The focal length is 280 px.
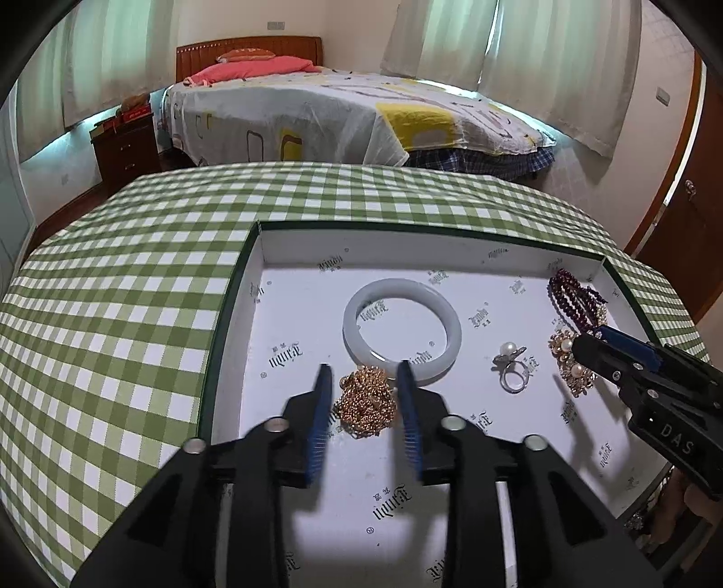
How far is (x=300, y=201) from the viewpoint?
0.822 feet

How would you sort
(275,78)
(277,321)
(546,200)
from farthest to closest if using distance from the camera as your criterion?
(275,78), (546,200), (277,321)

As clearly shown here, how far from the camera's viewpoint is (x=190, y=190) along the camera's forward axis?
0.827 ft

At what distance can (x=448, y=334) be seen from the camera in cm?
16.1

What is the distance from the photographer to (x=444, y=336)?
0.163 metres

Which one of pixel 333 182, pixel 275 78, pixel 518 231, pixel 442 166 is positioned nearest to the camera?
pixel 518 231

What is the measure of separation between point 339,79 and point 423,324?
1.054 meters

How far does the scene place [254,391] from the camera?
126 mm

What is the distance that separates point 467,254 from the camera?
0.644ft

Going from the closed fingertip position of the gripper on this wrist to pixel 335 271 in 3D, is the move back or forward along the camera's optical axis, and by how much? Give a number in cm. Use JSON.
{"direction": "forward", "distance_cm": 5.7}

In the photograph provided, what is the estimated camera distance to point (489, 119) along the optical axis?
0.810 m

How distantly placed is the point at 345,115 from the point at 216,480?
500 millimetres

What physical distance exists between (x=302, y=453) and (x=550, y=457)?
7.1cm

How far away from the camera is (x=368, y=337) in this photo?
15.6 centimetres

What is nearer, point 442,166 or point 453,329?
point 453,329

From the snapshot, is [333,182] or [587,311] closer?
[587,311]

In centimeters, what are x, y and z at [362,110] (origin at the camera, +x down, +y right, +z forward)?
(-31.2, -0.5, 37.1)

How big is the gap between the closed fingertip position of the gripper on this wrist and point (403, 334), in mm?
41

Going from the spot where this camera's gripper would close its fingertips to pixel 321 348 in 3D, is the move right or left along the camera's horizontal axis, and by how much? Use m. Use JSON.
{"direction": "left", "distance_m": 0.024}

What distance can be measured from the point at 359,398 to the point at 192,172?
42.3cm

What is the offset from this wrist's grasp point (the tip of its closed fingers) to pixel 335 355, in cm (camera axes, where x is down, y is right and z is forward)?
(-0.7, -1.6, 1.6)

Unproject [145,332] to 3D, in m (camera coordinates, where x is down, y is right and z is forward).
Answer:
(0.019, -0.142, 0.136)

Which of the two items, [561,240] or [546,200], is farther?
[546,200]

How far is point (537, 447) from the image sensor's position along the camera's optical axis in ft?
0.200

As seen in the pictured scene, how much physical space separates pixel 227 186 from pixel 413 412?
11.40 inches

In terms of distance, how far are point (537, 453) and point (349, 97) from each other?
0.528m

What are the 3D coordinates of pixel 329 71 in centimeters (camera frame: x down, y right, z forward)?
(-185.2, -29.1, 163.4)
